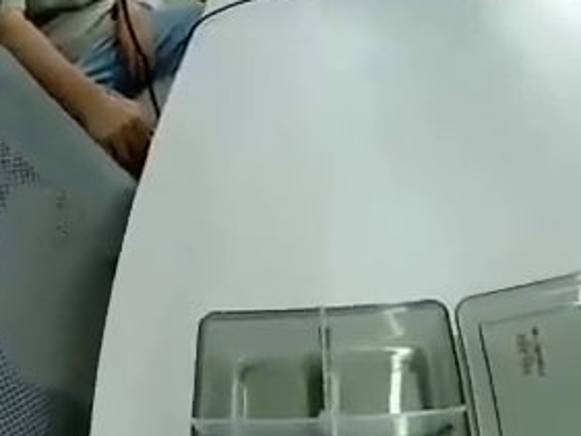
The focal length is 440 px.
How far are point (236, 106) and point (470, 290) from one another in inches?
9.92

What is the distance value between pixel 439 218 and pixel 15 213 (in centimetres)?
28.0

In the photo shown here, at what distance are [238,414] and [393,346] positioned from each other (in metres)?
0.088

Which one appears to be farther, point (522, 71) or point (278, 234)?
point (522, 71)

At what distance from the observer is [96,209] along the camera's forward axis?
0.987 feet

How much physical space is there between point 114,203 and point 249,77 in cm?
18.2

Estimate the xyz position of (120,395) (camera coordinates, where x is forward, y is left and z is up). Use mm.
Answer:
(221, 99, -99)

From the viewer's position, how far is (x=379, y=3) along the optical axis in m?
0.511

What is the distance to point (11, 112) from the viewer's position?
0.245 metres

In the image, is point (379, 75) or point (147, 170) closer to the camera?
point (147, 170)

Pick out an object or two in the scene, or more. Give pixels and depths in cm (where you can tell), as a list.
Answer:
- white table (497, 129): 33.5 cm
- dual guide fixture (329, 397)

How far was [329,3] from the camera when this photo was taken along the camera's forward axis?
1.698 feet

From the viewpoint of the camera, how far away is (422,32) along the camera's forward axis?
453 millimetres

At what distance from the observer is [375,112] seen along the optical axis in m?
0.357

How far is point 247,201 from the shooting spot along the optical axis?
30.5cm

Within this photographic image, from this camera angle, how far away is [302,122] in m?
0.355

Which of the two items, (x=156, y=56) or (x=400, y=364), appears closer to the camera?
(x=400, y=364)

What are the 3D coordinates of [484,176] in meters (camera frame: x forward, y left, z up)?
(0.302, -0.144, 0.033)
